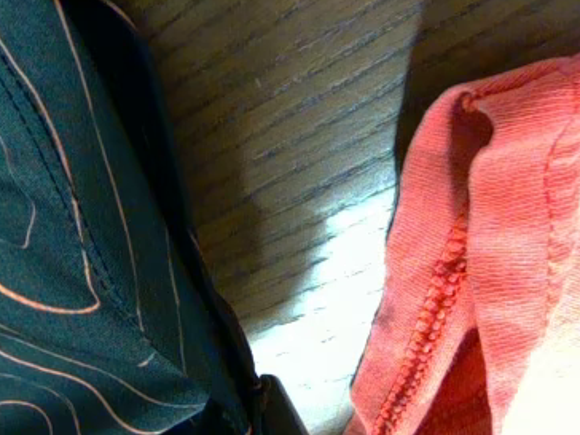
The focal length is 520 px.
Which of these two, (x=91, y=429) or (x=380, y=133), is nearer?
(x=380, y=133)

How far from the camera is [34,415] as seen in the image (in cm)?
14.6

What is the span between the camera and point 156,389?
0.418 feet

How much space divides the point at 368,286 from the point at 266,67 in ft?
0.174

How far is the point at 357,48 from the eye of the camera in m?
0.091

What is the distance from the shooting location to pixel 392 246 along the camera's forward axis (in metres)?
0.108

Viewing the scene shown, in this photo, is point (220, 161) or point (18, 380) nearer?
point (220, 161)

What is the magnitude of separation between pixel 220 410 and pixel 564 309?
77mm

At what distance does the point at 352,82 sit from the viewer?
94 mm

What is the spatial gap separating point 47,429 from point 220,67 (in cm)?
12.1

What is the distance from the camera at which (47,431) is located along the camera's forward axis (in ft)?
0.484

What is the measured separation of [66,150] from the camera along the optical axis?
95 millimetres

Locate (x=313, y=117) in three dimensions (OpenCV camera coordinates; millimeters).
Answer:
(4, -19, 98)

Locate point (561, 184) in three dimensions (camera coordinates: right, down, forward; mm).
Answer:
(42, -5, 85)

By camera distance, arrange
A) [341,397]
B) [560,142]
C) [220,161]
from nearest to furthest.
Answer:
[560,142], [220,161], [341,397]

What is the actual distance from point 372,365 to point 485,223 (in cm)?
4.9

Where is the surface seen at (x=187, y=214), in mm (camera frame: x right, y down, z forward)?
(-22, -1, 108)

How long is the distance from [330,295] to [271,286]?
1.4 cm

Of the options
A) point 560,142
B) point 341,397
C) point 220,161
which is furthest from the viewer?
point 341,397

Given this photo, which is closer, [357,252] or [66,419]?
[357,252]

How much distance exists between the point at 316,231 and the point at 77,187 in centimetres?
5.0

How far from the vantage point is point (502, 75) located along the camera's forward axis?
0.087m

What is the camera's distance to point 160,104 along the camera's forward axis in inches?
3.78
